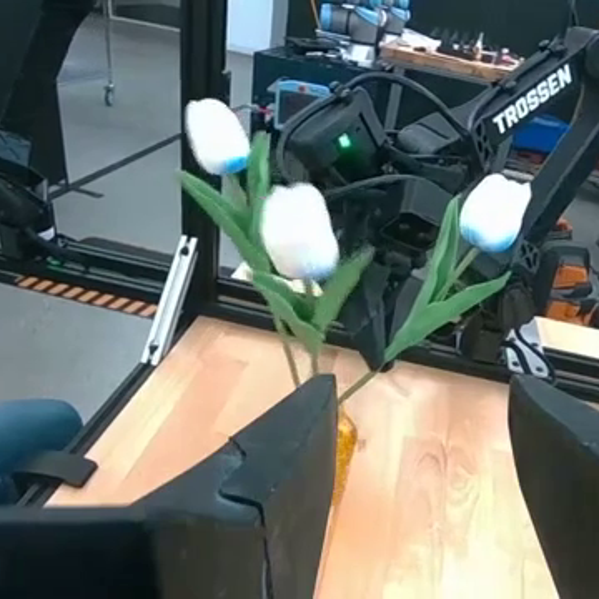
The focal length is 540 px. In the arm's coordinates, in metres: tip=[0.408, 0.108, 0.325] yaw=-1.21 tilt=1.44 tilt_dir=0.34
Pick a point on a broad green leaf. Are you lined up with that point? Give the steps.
Broad green leaf: at (223, 213)
Spot straight below the gripper: below the picture
Gap right in the picture ≈ -0.103 m
Gap up in the picture ≈ 0.254 m
Picture right, in the arm's axes = (cos(yaw), sin(yaw)) = (cos(-1.21), sin(-1.21)) = (0.353, -0.936)
Picture up, in the arm's axes = (-sin(yaw), cos(yaw)) = (0.936, 0.353)
Move = gap right * picture right + gap up * picture up = -0.103 * (0.353, -0.936) + 0.254 * (0.936, 0.353) = (0.201, 0.186) m
Goal = tip + move = (0.408, 0.108) + (0.201, 0.186) = (0.609, 0.294) m
Distance to move = sqrt(0.201^2 + 0.186^2) = 0.274 m
Lined up (within 0.02 m)? 0.274 >= 0.02, so no
